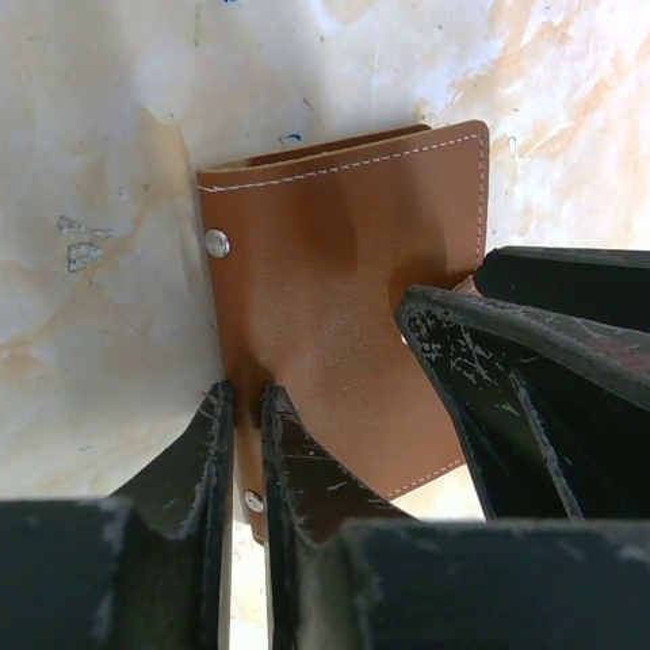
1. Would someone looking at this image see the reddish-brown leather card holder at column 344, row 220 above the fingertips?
yes
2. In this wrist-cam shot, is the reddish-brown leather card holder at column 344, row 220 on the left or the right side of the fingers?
right
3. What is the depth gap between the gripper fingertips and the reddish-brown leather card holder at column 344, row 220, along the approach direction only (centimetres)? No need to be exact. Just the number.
3
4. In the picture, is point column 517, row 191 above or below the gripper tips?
above
